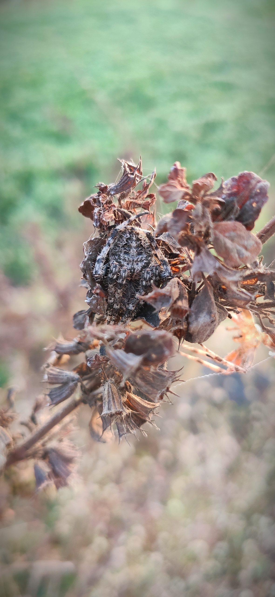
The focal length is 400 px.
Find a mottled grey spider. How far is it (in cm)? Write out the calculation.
Location: (130, 269)
Edge pixels: (119, 322), (142, 213)
Size in pixels = √((142 - 119)² + (322 - 213)²) = 111 px
Physical size ≈ 2.0 cm
Distance from the camera = focal length · physical size / size in pixels = 400 · 2.0 / 111 = 7.2 cm
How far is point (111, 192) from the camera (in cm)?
7.5
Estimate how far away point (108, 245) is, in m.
0.07
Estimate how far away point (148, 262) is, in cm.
7.2
